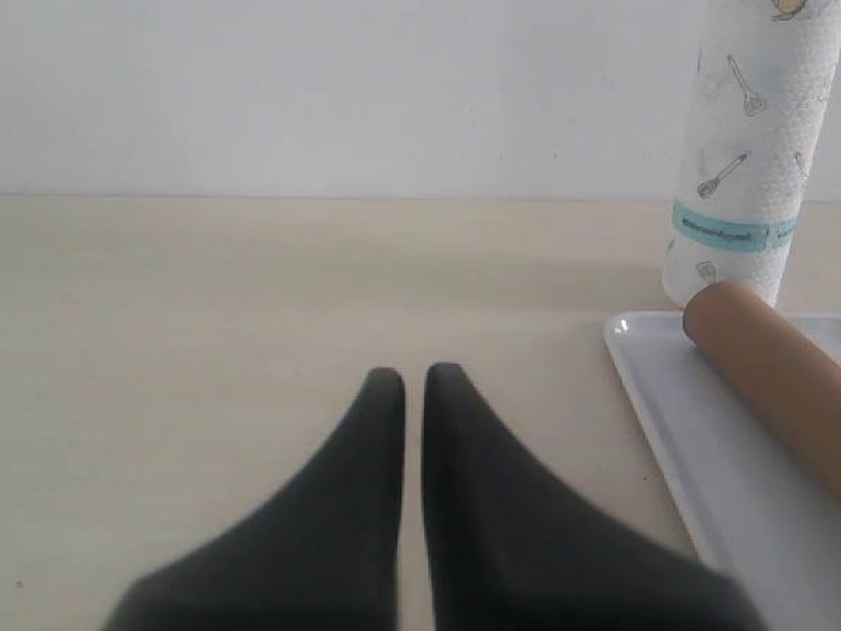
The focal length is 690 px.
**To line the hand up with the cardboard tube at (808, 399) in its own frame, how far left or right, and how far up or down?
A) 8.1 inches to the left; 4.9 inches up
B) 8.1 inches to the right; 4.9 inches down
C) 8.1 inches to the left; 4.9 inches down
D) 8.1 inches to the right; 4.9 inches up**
B)

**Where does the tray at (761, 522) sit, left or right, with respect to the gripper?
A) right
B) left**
A)

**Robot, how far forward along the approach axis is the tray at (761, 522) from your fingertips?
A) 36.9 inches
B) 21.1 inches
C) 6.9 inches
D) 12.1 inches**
C)

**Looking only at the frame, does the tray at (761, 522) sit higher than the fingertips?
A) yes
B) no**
B)

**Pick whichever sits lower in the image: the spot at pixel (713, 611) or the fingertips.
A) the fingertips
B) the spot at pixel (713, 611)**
B)

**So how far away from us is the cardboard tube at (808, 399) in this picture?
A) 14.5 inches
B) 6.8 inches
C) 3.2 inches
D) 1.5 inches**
A)

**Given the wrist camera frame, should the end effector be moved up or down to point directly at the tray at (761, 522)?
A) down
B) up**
A)

